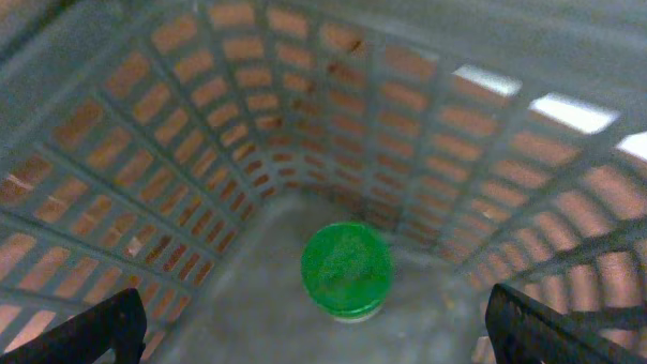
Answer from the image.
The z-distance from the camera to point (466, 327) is 29.2 centimeters.
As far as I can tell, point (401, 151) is 22.2 centimeters from the camera.
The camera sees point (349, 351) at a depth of 30.2 centimeters.
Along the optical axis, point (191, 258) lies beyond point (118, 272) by 6.0 centimeters.
